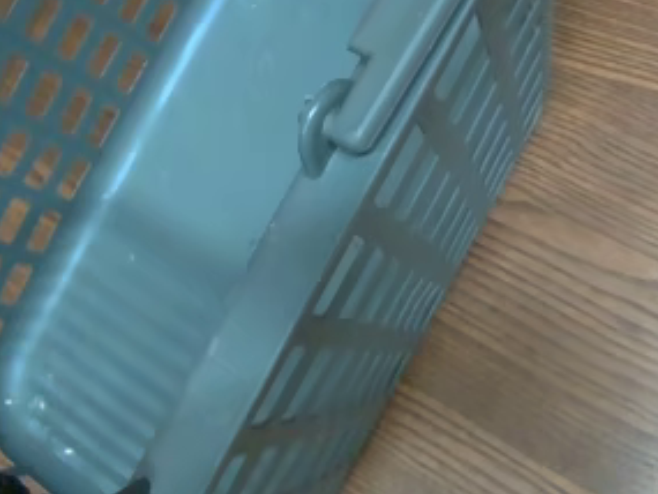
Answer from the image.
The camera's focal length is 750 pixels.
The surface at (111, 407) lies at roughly 18.3 in from the camera.
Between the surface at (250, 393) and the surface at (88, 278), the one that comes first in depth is the surface at (250, 393).
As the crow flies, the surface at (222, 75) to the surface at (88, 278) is 6.0 in.
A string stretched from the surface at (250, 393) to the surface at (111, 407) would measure 13.2 in.
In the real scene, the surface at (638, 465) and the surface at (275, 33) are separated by 12.7 in, point to point.
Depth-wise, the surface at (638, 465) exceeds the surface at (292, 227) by 8.2 in.
